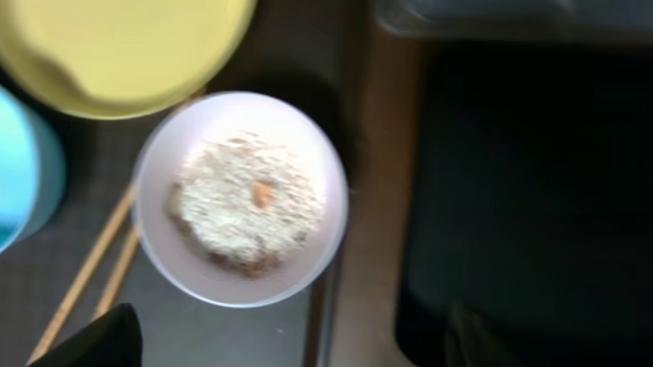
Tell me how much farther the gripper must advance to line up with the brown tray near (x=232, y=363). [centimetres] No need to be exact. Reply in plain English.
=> The remaining forward travel before the fingers are even with the brown tray near (x=232, y=363) is 15 centimetres.
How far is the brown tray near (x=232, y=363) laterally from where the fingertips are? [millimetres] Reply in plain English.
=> The side-to-side move that centers the gripper on the brown tray near (x=232, y=363) is 36 millimetres left.
